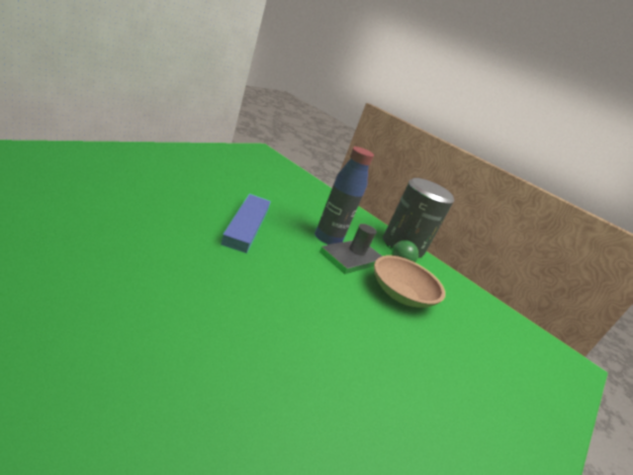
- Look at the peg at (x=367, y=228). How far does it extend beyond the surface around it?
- 3.8 cm
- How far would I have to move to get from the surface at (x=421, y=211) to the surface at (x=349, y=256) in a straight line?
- 13.4 cm
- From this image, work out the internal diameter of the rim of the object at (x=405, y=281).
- 8.9 cm
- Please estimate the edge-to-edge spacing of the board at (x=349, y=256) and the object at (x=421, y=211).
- 4.9 cm
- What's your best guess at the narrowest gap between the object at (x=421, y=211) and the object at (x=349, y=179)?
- 7.8 cm
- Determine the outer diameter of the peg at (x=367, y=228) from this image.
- 2.6 cm
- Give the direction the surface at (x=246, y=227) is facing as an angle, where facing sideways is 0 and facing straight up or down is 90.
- 90°
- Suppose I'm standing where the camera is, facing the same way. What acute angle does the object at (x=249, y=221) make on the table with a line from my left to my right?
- 85°
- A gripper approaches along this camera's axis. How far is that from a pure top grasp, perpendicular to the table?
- 63°
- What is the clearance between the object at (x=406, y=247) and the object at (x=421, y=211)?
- 0.9 cm
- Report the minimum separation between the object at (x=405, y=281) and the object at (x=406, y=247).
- 0.9 cm
